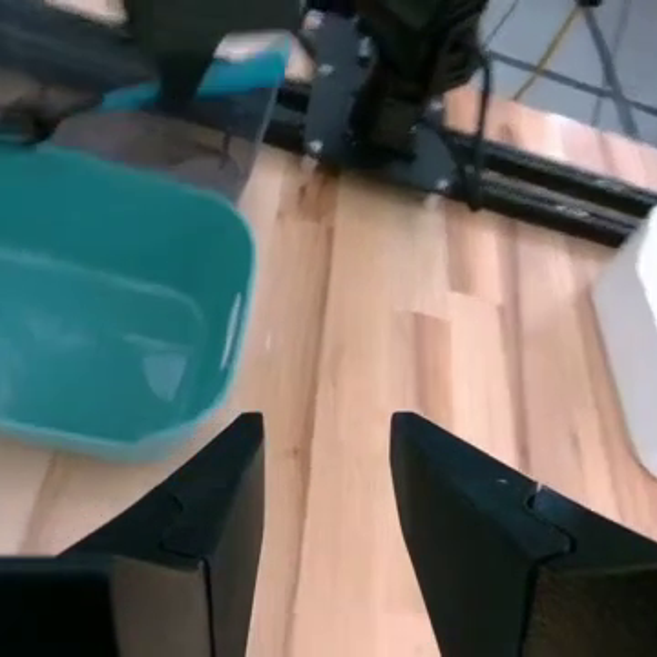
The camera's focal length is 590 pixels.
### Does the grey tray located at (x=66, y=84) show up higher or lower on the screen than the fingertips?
The grey tray located at (x=66, y=84) is higher in the picture.

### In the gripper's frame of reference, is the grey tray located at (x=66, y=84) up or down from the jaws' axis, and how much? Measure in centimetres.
It's 7.5 cm up in the gripper's frame.

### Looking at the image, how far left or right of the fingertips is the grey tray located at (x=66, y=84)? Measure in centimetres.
Should be 17.8 cm to the left.

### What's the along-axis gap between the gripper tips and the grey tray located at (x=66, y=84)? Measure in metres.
Roughly 0.401 m.

